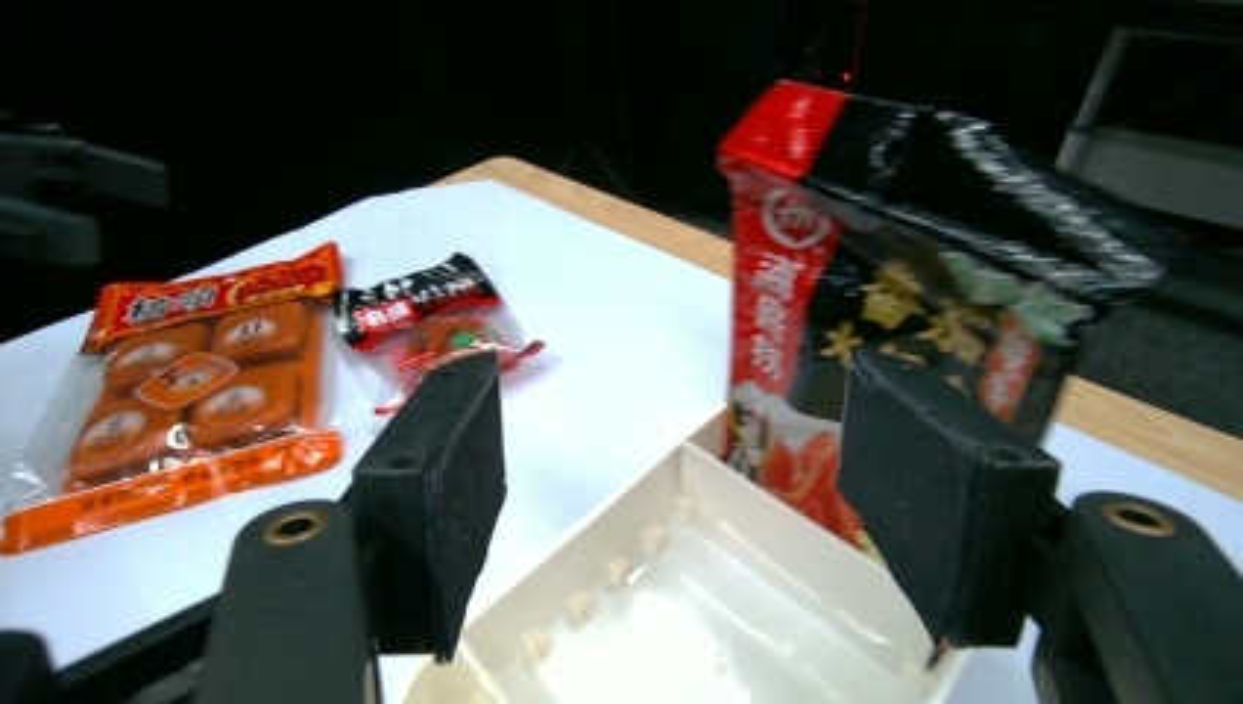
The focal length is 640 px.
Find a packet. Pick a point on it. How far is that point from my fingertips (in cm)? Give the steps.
Where the fingertips would meet: pixel (670, 389), depth ≈ 11.2 cm
Packet: pixel (930, 253), depth ≈ 18.6 cm
Ahead = object depth - fingertip depth = 18.6 - 11.2 = 7.4 cm
Right of the fingertips ≈ 8.2 cm
Down from the fingertips ≈ -3.5 cm
Total distance = sqrt(ahead^2 + right^2 + down^2) = sqrt(7.4^2 + 8.2^2 + (-3.5)^2) = 11.6 cm
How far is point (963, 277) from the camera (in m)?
0.181
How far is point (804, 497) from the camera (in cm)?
27.2
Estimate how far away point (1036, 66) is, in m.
1.673
